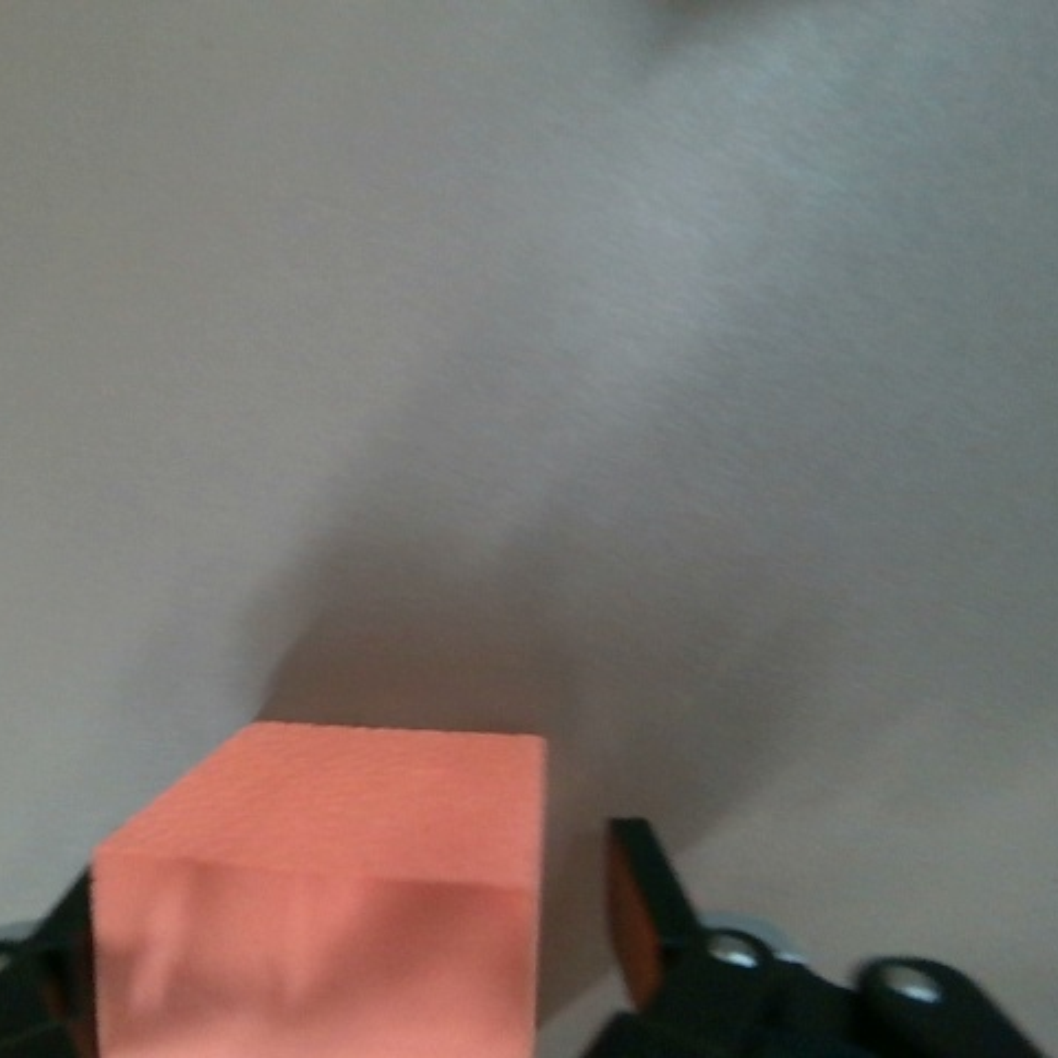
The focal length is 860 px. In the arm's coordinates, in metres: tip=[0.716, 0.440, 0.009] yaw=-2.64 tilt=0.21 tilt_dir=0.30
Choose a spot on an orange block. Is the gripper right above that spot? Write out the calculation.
Orange block: at (331, 893)
Where the gripper would land: (385, 842)
Offset right in the picture ≈ 0.009 m (as if seen from straight overhead; perspective puts the point's pixel left of the landing spot)
Offset up in the picture ≈ 0.019 m (as if seen from straight overhead; perspective puts the point's pixel below the landing spot)
Picture right, in the arm's axes = (cos(yaw), sin(yaw)) = (cos(-2.64), sin(-2.64)) = (-0.877, -0.481)
Picture up, in the arm's axes = (-sin(yaw), cos(yaw)) = (0.481, -0.877)
Move = offset right · picture right + offset up · picture up = 0.009 · (-0.877, -0.481) + 0.019 · (0.481, -0.877) = (0.001, -0.021) m
New position = tip + move = (0.716, 0.440) + (0.001, -0.021) = (0.717, 0.419) m
Length of the move = √(0.001² + (-0.021)²) = 0.021 m
Lined up (within 0.02 m)? 0.021 ≥ 0.02, so no
